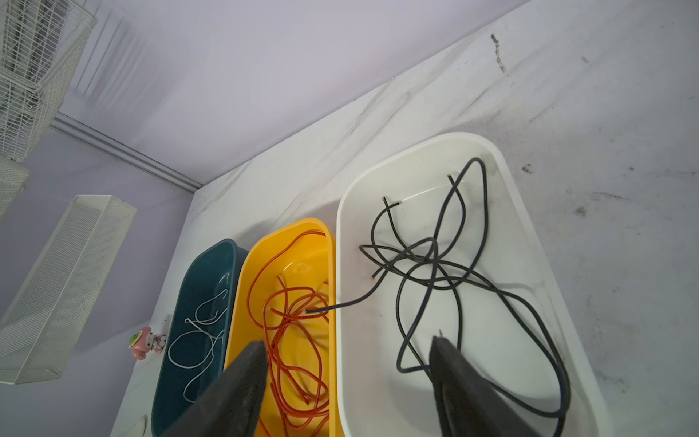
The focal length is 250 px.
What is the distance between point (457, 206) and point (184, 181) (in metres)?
0.825

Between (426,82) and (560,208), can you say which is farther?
(426,82)

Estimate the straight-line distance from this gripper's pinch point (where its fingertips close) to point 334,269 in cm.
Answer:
15.5

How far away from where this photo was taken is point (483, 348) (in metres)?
0.203

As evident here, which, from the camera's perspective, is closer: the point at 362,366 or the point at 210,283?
the point at 362,366

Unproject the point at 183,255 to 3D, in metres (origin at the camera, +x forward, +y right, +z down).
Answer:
(0.651, -0.430, 0.110)

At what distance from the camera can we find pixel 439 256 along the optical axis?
0.821 feet

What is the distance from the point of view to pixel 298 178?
0.465 meters

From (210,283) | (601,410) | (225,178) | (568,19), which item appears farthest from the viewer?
(225,178)

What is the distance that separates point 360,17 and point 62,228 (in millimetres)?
743

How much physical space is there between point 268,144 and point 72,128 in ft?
1.549

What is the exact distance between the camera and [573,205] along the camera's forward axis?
0.206m

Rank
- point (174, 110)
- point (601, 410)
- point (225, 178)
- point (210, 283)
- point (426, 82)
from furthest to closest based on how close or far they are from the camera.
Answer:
point (225, 178) > point (174, 110) > point (210, 283) > point (426, 82) > point (601, 410)

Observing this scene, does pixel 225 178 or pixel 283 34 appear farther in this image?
pixel 225 178

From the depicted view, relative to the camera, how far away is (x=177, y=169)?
29.43 inches

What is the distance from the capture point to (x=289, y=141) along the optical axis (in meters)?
0.536

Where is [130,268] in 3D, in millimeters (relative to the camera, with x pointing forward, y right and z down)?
(644, -566, 143)

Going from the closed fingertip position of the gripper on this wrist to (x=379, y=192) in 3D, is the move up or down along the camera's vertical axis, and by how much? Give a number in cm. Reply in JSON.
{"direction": "up", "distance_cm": 7.1}

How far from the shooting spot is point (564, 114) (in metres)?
0.236

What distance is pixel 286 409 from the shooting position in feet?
0.928

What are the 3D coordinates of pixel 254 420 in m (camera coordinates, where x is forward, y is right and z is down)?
(0.085, -0.031, 0.068)

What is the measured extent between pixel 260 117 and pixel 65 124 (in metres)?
0.485

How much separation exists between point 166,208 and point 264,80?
0.523m

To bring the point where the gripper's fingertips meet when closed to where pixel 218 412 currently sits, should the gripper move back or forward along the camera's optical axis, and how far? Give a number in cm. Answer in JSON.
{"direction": "back", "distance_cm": 3.2}

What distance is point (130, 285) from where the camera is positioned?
638mm

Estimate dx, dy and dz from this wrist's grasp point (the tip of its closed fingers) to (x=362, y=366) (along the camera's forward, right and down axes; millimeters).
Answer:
(125, 16, 79)

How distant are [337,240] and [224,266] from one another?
1.016 feet
